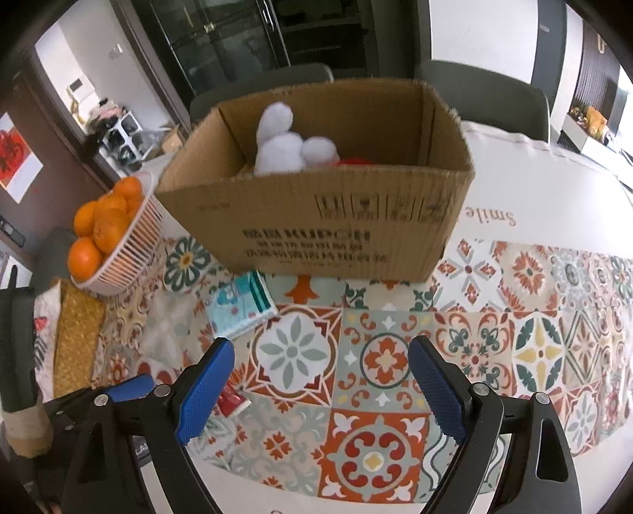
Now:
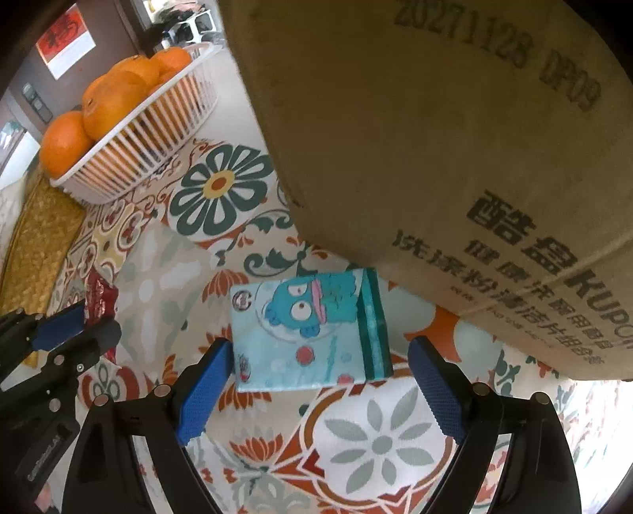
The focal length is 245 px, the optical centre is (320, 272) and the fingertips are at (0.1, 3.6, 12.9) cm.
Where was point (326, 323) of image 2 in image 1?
[239, 296]
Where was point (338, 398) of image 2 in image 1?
[262, 333]
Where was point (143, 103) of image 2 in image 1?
[131, 226]
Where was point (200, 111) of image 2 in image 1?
[160, 219]
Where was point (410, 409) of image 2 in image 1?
[299, 328]
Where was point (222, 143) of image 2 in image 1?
[181, 237]
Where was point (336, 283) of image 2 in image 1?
[241, 280]
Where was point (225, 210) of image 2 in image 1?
[193, 272]
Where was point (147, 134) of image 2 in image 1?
[137, 243]
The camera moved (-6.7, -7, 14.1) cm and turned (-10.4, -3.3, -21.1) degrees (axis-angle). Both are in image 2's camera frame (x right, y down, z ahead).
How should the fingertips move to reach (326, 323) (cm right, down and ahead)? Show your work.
Match in image 1: (239, 296)
Lens distortion: small
With the camera's turn undone = (239, 296) rotated by (10.4, 3.3, 21.1) degrees = (258, 224)
Parallax in y = 224 - 323 = -99 px
Pixels from centre = 224 - 272 = -48 px
Depth = (focal length * move down - pixels from centre * move ahead) / parallax = (245 * (-7) - (-48) * 14.1) / (-99) = (-1715 - (-676.8)) / (-99) = -1038.2 / (-99) = 10.5 cm
Right of the camera = (x - centre x) * depth / focal length = (326 - 320) * 10.5 / 245 = 0.3 cm
Down from the camera = (y - centre y) * depth / focal length = (323 - 272) * 10.5 / 245 = 2.2 cm
Offset = (right, down, depth) - fingertips = (0.3, 2.2, 10.5) - (0.1, 3.6, 12.9) = (0.2, -1.4, -2.4) cm
Between the fingers? no
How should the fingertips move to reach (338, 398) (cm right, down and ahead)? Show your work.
Match in image 1: (262, 333)
Lens distortion: too large to triangulate
Depth: about 11.6 cm
Right of the camera: about 1.0 cm
Down from the camera: about 6.6 cm
Offset = (right, down, depth) - fingertips = (1.0, 6.6, 11.6) - (0.1, 3.6, 12.9) = (0.9, 3.0, -1.3) cm
Between the fingers? no
